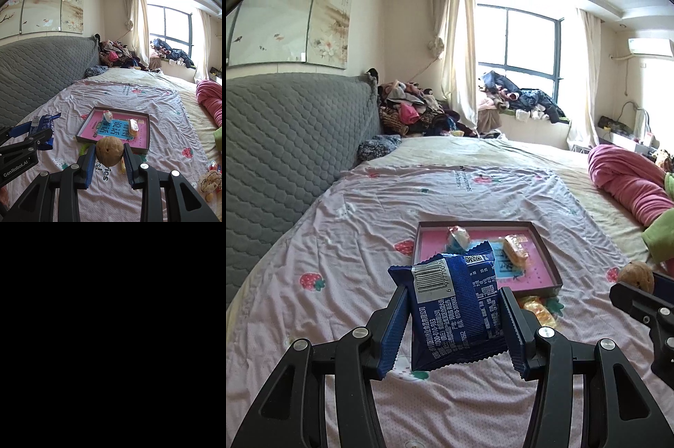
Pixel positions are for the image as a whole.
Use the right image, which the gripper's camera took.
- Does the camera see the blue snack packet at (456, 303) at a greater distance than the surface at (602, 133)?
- no
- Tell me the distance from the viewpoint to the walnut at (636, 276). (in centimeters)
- 10.2 cm
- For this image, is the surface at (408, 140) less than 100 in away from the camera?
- yes
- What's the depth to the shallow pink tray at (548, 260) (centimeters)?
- 45.1 cm
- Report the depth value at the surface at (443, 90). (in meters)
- 2.208 m
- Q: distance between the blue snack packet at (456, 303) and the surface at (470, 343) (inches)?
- 1.0 in
